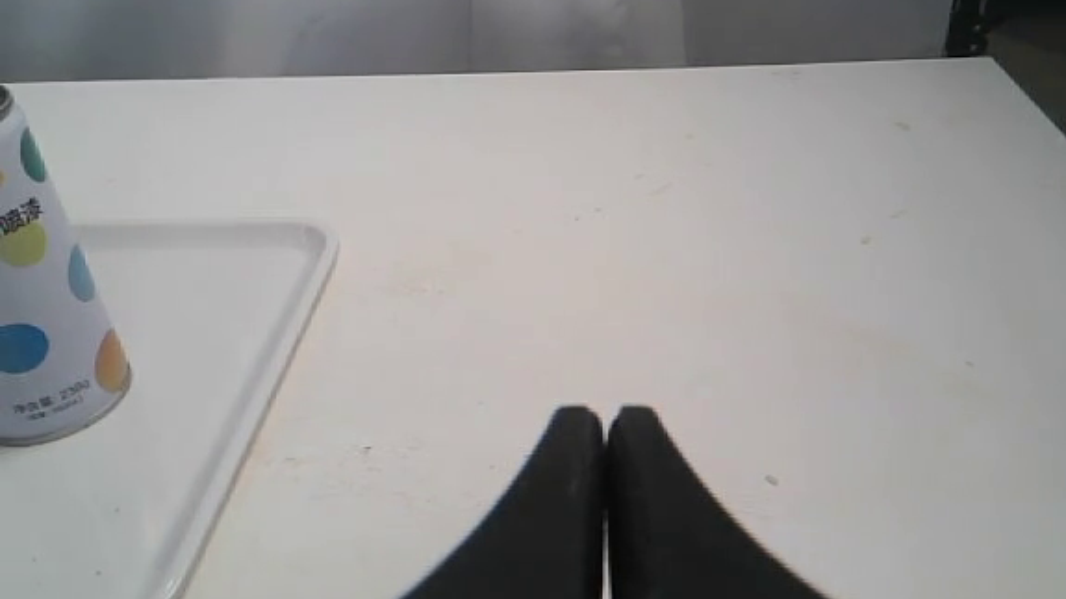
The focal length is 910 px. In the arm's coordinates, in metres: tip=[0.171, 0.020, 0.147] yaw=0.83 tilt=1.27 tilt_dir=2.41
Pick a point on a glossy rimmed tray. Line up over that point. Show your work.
Glossy rimmed tray: at (206, 420)
Spot straight below the gripper: below the image
Offset right in the image ≈ -0.161 m
Offset up in the image ≈ 0.191 m
Image right, in the arm's axes = (cos(yaw), sin(yaw)) = (cos(0.83), sin(0.83)) = (0.675, 0.738)
Image up, in the arm's axes = (-sin(yaw), cos(yaw)) = (-0.738, 0.675)
Move = offset right × image right + offset up × image up = -0.161 × (0.675, 0.738) + 0.191 × (-0.738, 0.675) = (-0.250, 0.010) m
Goal = tip + move = (0.171, 0.020) + (-0.250, 0.010) = (-0.079, 0.030) m
Distance to move = √((-0.250)² + 0.010²) = 0.250 m
Lined up already (within 0.02 m)? 0.250 ≥ 0.02, so no
